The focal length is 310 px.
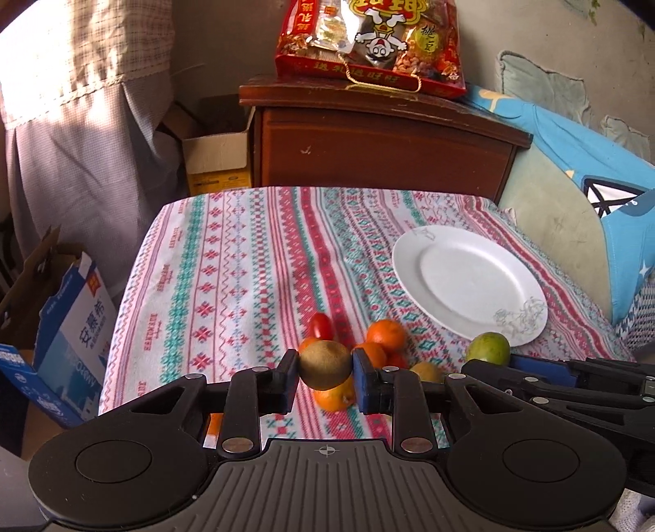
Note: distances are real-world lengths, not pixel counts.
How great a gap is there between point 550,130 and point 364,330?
467 mm

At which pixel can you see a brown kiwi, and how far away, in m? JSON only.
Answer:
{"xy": [326, 364], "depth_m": 0.134}

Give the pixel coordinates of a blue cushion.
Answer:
(594, 181)

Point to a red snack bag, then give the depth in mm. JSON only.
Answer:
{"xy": [373, 45], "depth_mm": 456}

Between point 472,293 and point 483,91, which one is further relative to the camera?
point 483,91

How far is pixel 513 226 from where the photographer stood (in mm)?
453

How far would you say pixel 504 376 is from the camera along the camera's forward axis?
13.1 cm

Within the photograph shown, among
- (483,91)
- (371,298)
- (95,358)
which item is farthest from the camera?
(483,91)

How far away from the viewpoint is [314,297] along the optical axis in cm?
29.6

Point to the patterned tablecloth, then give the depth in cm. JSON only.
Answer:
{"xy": [228, 270], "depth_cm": 31.0}

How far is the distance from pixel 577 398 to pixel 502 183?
0.531 m

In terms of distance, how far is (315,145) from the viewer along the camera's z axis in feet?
1.340

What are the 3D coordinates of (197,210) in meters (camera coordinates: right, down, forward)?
(-0.178, -0.098, 0.379)

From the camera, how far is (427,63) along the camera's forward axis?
19.12 inches

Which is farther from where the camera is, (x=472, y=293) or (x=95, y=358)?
(x=95, y=358)

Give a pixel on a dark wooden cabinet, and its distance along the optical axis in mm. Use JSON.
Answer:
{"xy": [381, 143], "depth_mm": 419}

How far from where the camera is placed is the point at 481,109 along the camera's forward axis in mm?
531

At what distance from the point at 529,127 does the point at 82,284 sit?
0.823 m

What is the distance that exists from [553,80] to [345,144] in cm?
80.0

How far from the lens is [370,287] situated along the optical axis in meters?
0.313

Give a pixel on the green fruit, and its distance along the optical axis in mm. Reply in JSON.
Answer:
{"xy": [488, 348], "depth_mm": 161}

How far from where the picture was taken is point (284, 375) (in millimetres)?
112

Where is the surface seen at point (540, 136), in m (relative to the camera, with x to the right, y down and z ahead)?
(0.371, -0.257, 0.395)
